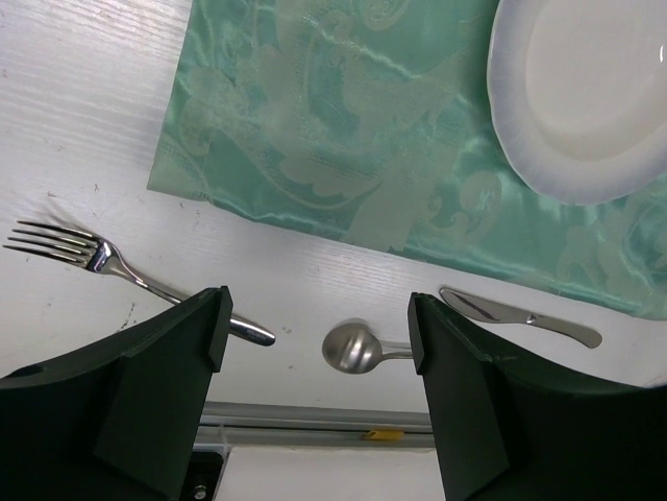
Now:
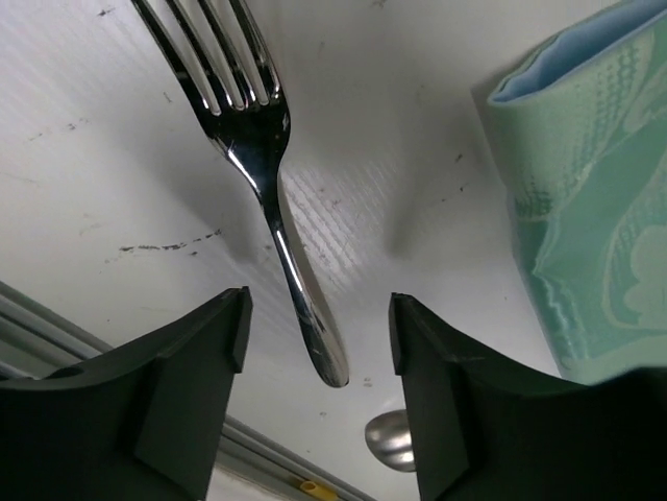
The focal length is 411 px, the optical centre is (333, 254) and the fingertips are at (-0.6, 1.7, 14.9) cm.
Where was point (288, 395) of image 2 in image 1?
[257, 367]
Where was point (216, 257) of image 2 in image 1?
[146, 313]
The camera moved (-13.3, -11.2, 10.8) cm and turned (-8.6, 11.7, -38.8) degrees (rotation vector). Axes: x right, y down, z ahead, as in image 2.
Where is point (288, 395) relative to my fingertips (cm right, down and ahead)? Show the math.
Match in image 1: (257, 367)
Lens distortion: small
Corrected for the turn = (257, 367) rotated by (8.6, -11.7, 38.8) degrees = (136, 209)
Disparity in y = 209 - 395 = -186 px
Pixels from centre = 209 - 254 = -45 px
Depth = (focal length · move down - pixels from centre · move ahead) / disparity = (411 · (-11.2) - (-45) · 10.8) / (-186) = (-4603.2 - (-486)) / (-186) = -4117.2 / (-186) = 22.1 cm
Right of the camera = (x - centre x) · depth / focal length = (288 - 333) · 22.1 / 411 = -2.4 cm
Down from the camera = (y - centre y) · depth / focal length = (395 - 254) · 22.1 / 411 = 7.6 cm
Offset = (right, down, depth) - fingertips = (-2.4, 7.6, 22.1) - (-0.6, 1.7, 14.9) = (-1.8, 5.9, 7.2) cm
Would closing now pinch that exact spot? no
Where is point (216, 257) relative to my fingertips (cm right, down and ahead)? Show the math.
Match in image 1: (146, 313)
Lens distortion: small
Corrected for the turn = (146, 313) rotated by (8.6, -11.7, 38.8) degrees = (62, 80)
Disparity in y = 80 - 257 = -177 px
Pixels from centre = 80 - 254 = -174 px
Depth = (focal length · move down - pixels from centre · move ahead) / disparity = (411 · (-11.2) - (-174) · 10.8) / (-177) = (-4603.2 - (-1879.2)) / (-177) = -2724 / (-177) = 15.4 cm
Right of the camera = (x - centre x) · depth / focal length = (216 - 333) · 15.4 / 411 = -4.4 cm
Down from the camera = (y - centre y) · depth / focal length = (257 - 254) · 15.4 / 411 = 0.1 cm
Offset = (right, down, depth) - fingertips = (-4.4, 0.1, 15.4) - (-0.6, 1.7, 14.9) = (-3.8, -1.6, 0.5) cm
Would closing now pinch that exact spot? maybe
